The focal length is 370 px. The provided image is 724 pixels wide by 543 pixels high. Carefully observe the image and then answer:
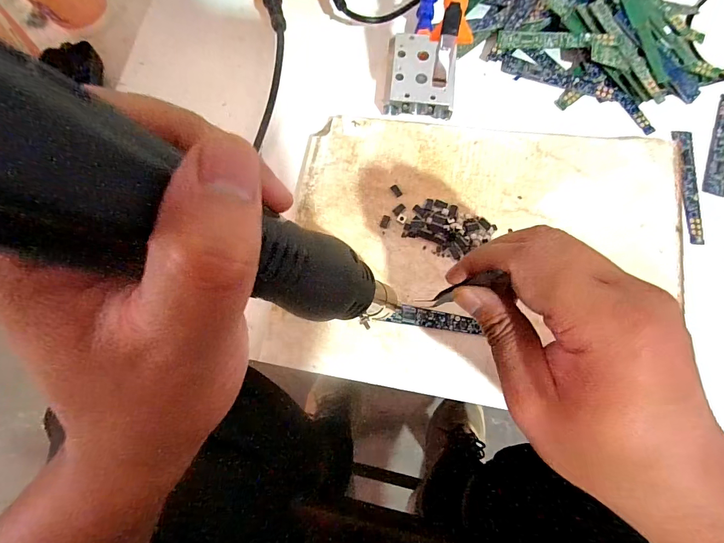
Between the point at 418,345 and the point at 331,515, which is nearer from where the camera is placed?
the point at 418,345

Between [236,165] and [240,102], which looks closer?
[236,165]

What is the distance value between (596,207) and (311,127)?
9.56 inches

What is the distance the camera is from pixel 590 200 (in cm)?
29.5

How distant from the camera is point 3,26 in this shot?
29.9 centimetres

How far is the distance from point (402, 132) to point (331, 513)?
1.442ft

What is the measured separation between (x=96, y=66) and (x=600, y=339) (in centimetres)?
42.5

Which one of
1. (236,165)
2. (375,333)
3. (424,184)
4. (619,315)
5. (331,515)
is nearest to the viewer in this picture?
(236,165)

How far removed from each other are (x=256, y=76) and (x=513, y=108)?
22.8 centimetres

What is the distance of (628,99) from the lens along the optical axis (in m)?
0.320

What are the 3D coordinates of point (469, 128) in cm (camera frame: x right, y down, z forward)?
(9.0, -11.9, 30.9)

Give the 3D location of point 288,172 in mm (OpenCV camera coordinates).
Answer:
(-62, -83, 312)

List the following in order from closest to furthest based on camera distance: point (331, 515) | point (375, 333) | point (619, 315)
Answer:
point (619, 315) → point (375, 333) → point (331, 515)

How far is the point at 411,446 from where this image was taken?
0.865 meters

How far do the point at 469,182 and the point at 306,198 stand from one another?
5.18 inches

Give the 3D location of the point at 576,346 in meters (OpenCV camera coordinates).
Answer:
(0.081, 0.028, 0.141)

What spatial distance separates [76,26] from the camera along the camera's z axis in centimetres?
34.5

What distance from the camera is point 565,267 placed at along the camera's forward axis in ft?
0.482

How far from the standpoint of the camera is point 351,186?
298mm

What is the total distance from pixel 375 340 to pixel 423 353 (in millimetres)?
36

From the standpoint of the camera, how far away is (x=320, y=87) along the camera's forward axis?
12.92 inches

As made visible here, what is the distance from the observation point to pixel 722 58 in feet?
1.088

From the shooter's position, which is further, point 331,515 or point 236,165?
point 331,515
